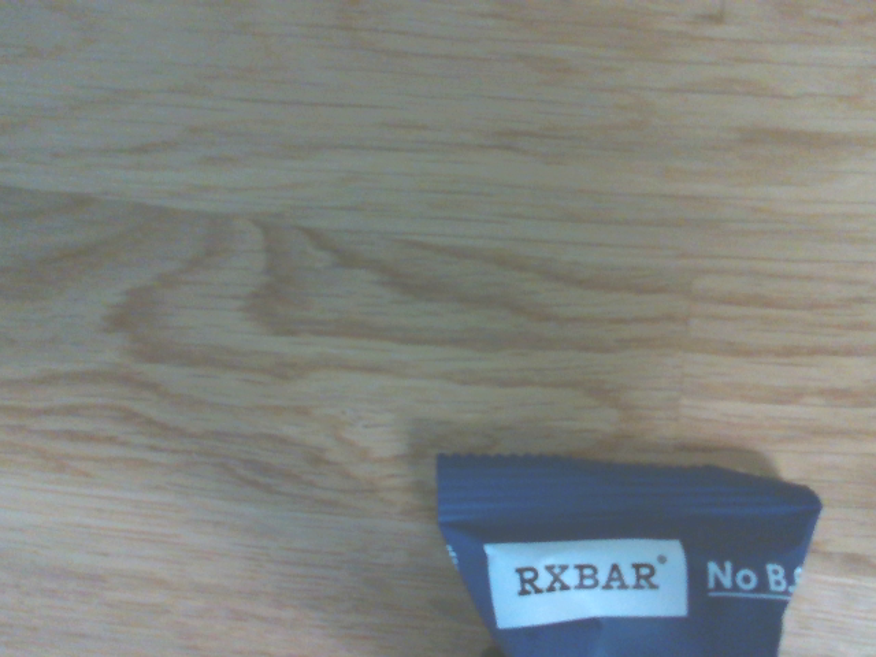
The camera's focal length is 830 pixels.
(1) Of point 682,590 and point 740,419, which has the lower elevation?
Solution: It's point 740,419.
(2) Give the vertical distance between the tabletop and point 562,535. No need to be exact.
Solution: It's 18 millimeters up.
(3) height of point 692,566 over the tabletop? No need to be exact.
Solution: Its height is 20 millimeters.
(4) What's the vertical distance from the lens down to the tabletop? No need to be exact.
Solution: It's 155 millimeters up.
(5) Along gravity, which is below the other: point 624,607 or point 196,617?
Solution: Point 196,617 is lower.
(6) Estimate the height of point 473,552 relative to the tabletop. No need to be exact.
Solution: Its height is 16 millimeters.
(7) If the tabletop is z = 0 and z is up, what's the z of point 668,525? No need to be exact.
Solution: Its height is 17 millimeters.
